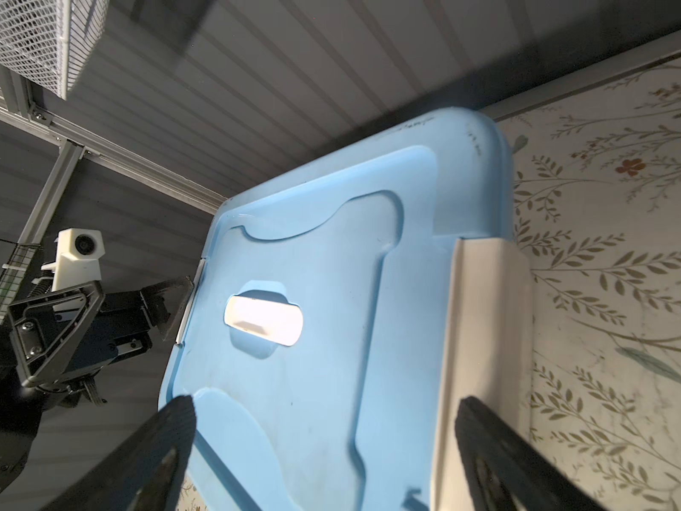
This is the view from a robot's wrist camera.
please estimate depth for the spot at (350, 343)
Options: 150 millimeters | 1283 millimeters | 628 millimeters | 307 millimeters
150 millimeters
From where the camera sits, does the spot at (450, 235) lie nearer than the spot at (8, 144)?
Options: Yes | No
Yes
What is the depth value of the spot at (449, 34)?
Options: 193 millimeters | 442 millimeters | 292 millimeters | 668 millimeters
292 millimeters
